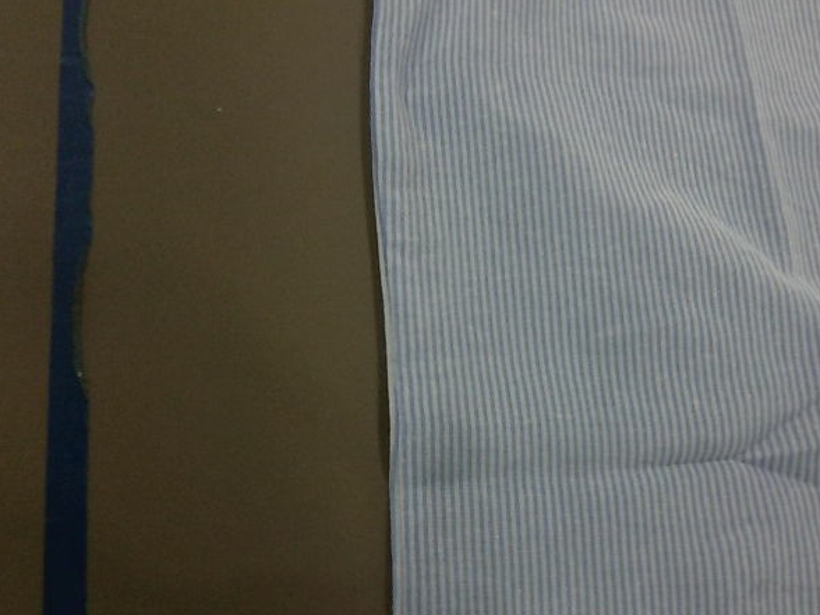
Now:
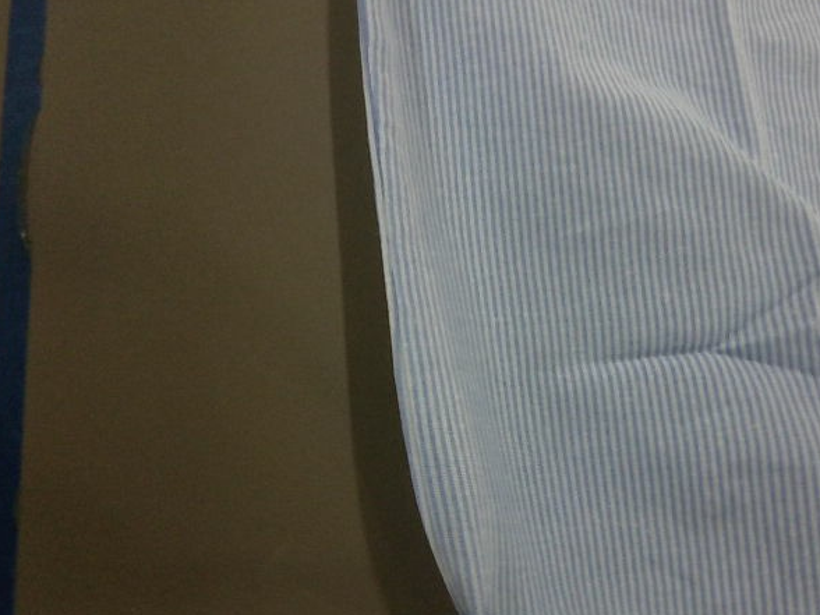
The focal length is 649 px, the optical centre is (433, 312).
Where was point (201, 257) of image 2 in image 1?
[259, 383]
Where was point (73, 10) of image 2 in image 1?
[119, 140]
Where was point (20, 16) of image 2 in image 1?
[67, 148]
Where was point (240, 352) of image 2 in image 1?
[303, 479]
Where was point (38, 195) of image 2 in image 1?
[93, 331]
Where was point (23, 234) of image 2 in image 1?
[79, 372]
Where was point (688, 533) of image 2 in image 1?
out of view
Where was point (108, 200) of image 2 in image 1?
[163, 330]
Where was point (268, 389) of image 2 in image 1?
[333, 517]
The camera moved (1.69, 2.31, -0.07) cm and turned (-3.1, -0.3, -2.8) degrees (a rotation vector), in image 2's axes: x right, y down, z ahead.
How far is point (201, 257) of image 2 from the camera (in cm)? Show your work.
In image 1: (259, 383)
Lens distortion: small
Corrected for the turn = (259, 383) rotated by (3.1, 0.3, 2.8) degrees = (261, 339)
Shift in y = 339 − 257 = 82 px
Pixels from centre = 339 − 312 = 27 px
Depth = (focal length × move down − pixels from centre × move ahead) / shift = (649 × 2.31 − 27 × (-0.07)) / 82 = (1499.19 − (-1.89)) / 82 = 1501.08 / 82 = 18.3 cm
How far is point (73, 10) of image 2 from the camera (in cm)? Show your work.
In image 1: (119, 140)
Lens distortion: small
Corrected for the turn = (119, 140) rotated by (3.1, 0.3, 2.8) degrees = (128, 87)
Shift in y = 87 − 10 = 77 px
Pixels from centre = 87 − 312 = -225 px
Depth = (focal length × move down − pixels from centre × move ahead) / shift = (649 × 2.31 − (-225) × (-0.07)) / 77 = (1499.19 − 15.75) / 77 = 1483.44 / 77 = 19.3 cm
